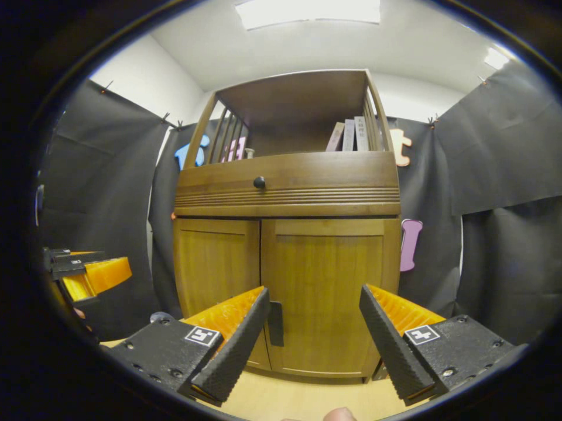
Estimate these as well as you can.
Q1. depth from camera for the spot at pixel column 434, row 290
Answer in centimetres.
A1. 80.3 centimetres, roughly.

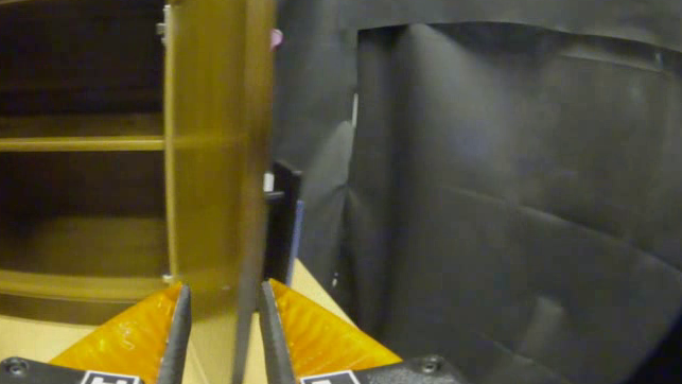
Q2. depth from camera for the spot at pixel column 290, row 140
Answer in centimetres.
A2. 125.3 centimetres, roughly.

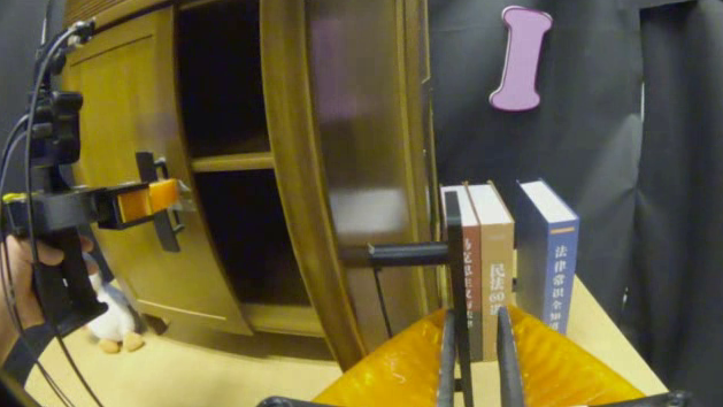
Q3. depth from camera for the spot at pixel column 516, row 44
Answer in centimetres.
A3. 92.5 centimetres, roughly.

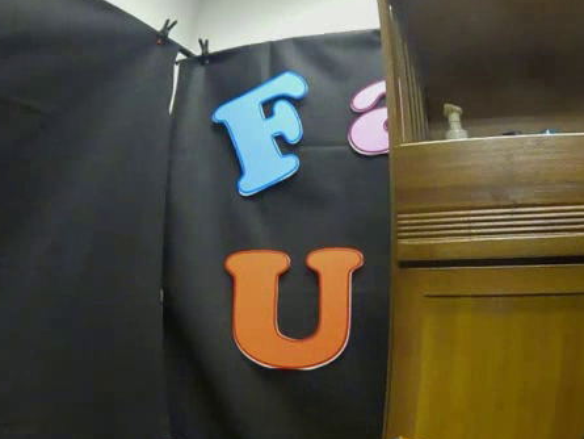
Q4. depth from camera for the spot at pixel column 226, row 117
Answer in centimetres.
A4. 107.4 centimetres, roughly.

